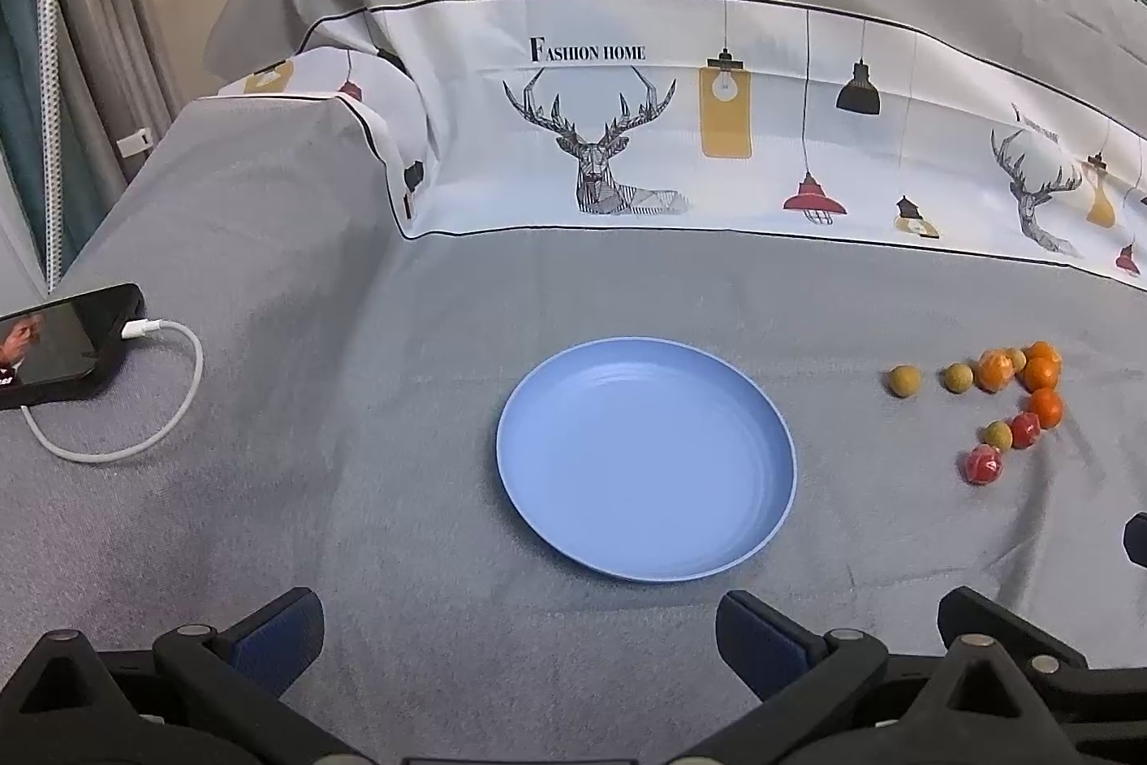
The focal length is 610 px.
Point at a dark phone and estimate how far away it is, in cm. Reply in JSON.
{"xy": [56, 352], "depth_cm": 25.2}
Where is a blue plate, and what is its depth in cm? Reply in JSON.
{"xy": [647, 458], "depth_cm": 41.1}
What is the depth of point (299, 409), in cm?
38.0
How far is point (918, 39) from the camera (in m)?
0.477
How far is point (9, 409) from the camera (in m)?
0.240
